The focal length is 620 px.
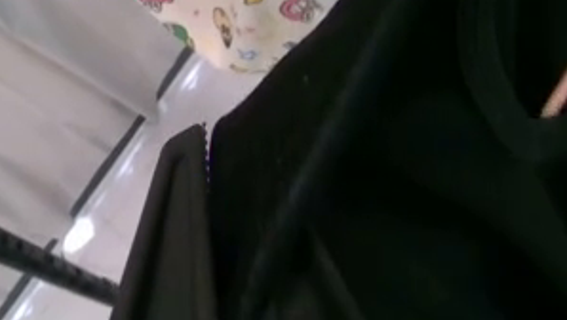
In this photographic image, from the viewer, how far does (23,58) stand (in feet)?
4.63

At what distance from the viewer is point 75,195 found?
1634 mm

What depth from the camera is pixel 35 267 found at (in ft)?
2.29

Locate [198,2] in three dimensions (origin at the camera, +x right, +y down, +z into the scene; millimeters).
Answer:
(-95, -174, 681)

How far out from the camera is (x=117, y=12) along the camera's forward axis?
1.56 meters

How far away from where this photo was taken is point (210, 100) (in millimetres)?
1638

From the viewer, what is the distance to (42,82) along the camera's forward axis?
1.47 meters

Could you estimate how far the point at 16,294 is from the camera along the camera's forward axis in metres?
1.59

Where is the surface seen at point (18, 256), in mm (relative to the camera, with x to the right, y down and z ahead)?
(-308, 113, 676)

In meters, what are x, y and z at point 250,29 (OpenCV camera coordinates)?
(-0.035, -0.131, 0.630)

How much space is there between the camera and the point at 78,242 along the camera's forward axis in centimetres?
160.1

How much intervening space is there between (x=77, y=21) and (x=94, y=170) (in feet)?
1.36

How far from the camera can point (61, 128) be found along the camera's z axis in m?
1.56

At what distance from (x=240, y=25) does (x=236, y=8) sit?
0.02m
